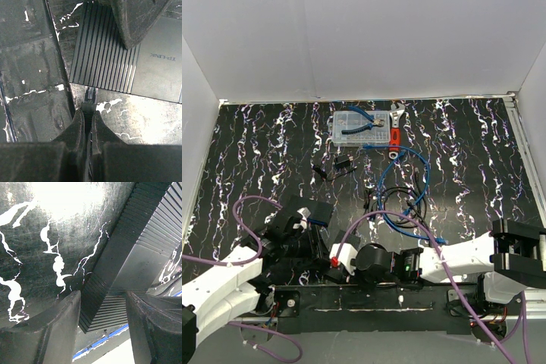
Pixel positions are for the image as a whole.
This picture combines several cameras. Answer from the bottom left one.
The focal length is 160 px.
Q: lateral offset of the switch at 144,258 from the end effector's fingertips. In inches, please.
Roughly 1.4 in right for the switch at 144,258.

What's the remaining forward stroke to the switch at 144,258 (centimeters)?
I'd say 1.6 cm.

